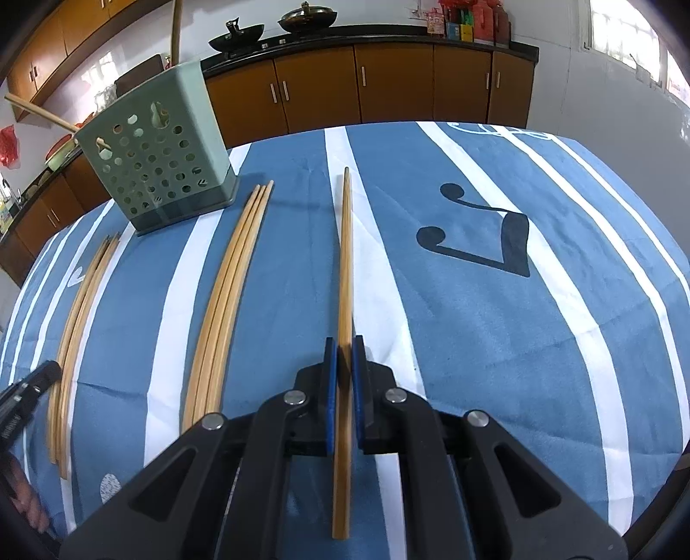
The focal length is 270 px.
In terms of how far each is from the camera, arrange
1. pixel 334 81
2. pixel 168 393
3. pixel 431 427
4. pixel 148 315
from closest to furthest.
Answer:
1. pixel 431 427
2. pixel 168 393
3. pixel 148 315
4. pixel 334 81

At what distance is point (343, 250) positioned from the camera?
0.554ft

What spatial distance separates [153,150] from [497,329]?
286 millimetres

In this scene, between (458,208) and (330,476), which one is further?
(458,208)

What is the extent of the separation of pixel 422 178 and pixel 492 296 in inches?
5.30

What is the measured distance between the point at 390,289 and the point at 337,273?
3.5 centimetres

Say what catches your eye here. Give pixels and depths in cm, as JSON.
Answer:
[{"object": "long wooden chopstick", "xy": [345, 258], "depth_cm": 16.5}, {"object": "blue tablecloth", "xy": [517, 323], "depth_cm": 12.8}, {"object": "green perforated utensil holder", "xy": [159, 172], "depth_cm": 18.1}]

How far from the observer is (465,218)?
18.5 cm

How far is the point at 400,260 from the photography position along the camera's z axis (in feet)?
0.539

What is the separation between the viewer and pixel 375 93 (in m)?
1.092

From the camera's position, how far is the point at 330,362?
0.317ft

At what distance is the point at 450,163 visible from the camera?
9.48 inches

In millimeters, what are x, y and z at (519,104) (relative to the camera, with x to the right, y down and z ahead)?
(1120, -1132, 1131)

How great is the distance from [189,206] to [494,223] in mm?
271

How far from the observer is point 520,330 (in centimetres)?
12.5

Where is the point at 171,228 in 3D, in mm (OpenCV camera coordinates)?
(-173, -53, 222)

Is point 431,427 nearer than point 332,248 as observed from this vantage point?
Yes

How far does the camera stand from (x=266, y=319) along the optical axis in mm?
148
